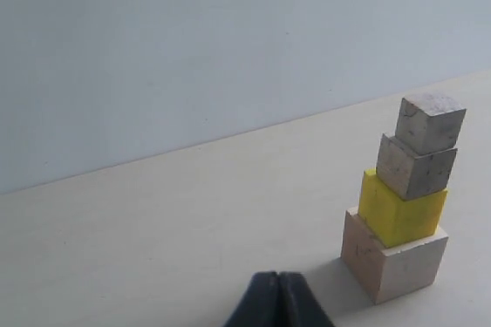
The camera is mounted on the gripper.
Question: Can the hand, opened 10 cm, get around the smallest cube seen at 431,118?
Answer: Yes

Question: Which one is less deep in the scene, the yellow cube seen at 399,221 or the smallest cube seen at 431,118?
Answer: Going with the smallest cube.

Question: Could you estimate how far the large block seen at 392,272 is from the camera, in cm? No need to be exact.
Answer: 46 cm from the camera.

